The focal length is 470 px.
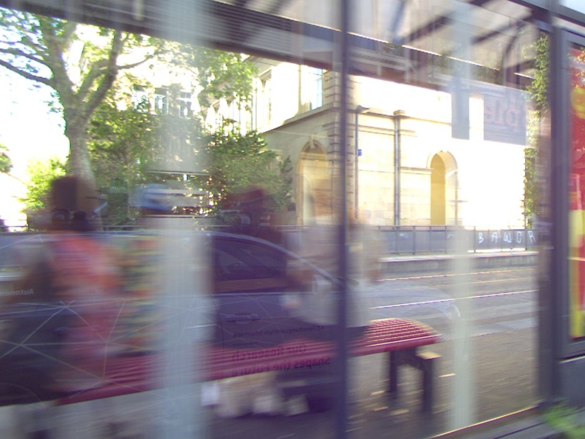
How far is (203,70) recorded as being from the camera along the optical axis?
5.88 ft

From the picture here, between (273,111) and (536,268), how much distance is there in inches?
962

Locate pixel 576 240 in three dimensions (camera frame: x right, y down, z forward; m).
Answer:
(1.70, 0.12, 2.67)

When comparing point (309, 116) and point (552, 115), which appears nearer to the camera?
point (552, 115)

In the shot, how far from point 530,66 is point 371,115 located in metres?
19.8

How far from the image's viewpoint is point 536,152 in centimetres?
264

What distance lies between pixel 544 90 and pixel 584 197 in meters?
0.70

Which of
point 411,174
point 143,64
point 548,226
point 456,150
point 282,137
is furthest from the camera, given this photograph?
point 282,137

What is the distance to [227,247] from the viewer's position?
2.24 meters

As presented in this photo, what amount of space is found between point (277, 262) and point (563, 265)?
1.68 metres

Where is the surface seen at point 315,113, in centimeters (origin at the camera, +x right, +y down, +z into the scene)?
(110, -477, 2226)

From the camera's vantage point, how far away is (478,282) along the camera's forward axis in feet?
32.2

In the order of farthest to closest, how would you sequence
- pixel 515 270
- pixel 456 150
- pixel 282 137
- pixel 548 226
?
pixel 282 137, pixel 515 270, pixel 548 226, pixel 456 150

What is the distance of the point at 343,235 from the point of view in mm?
2021

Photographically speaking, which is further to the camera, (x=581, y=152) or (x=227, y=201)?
(x=581, y=152)

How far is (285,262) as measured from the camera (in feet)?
7.82

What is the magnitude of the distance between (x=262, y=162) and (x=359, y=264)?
845 inches

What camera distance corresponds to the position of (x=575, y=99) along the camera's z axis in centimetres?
266

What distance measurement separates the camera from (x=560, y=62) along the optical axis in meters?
2.58

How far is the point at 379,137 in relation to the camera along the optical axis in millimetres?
22103

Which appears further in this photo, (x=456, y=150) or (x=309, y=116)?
(x=309, y=116)

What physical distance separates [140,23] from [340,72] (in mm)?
812

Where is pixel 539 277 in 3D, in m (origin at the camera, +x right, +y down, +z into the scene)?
(1.44, 0.33, 2.63)
